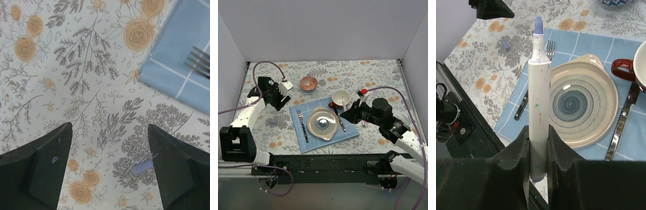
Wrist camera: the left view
Give me the depth of the spot at pixel <2, 151>.

34.3cm.

Which lies at a shorter distance from the camera: the spot at pixel <167, 181> or the small lavender pen cap at <143, 167>?

The spot at pixel <167, 181>.

Given 10cm, is the spot at pixel <69, 29> nearer the camera than that? Yes or no?

No.

Looking at this photo, is the spot at pixel <114, 166> farther from the camera than the spot at pixel <178, 94>? Yes or no?

Yes.

In this picture, how far from the camera is the spot at pixel <45, 161>?

9.1cm.

